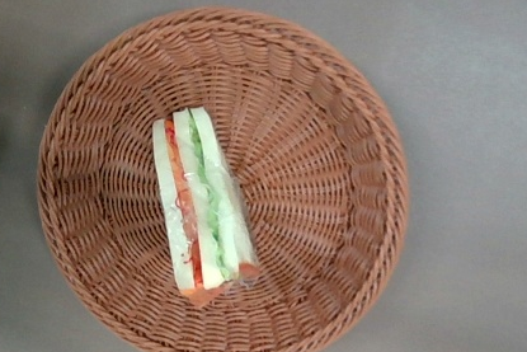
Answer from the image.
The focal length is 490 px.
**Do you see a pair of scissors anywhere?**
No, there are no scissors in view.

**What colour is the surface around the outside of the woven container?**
Grey

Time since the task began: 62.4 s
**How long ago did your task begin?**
The task began 62.4 seconds ago.

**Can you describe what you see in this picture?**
A wrapped sandwich with red and green fillings lies in a round brown wicker basket on a grey surface.

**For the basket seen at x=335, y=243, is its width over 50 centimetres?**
No.

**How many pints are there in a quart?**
Two pints

